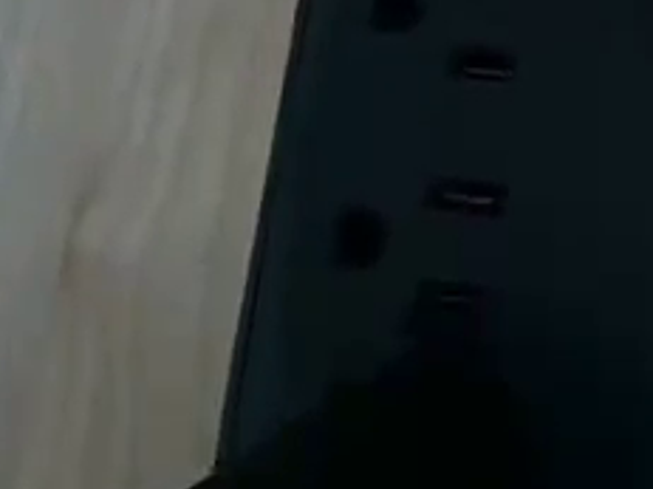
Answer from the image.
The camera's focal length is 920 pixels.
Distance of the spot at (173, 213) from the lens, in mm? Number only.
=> 133
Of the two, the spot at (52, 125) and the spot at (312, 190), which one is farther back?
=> spot at (52, 125)
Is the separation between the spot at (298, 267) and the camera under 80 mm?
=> no
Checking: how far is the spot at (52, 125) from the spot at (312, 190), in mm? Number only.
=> 41
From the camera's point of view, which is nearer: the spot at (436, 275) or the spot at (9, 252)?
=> spot at (436, 275)
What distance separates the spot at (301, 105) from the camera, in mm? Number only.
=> 120
